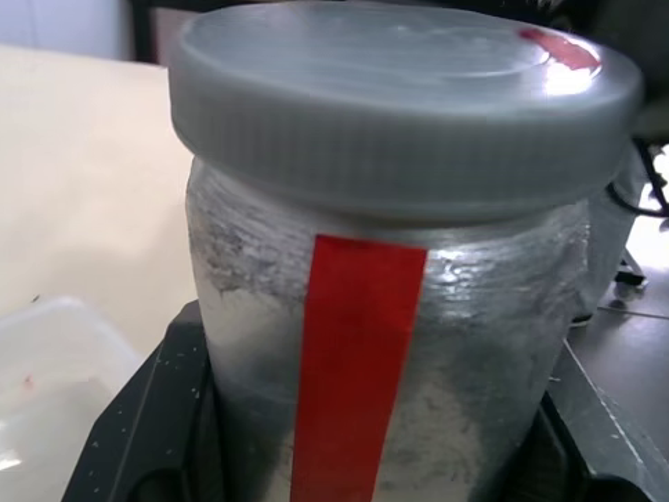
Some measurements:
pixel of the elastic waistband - can't see any elastic waistband
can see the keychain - no
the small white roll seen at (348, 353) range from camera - can't see any small white roll
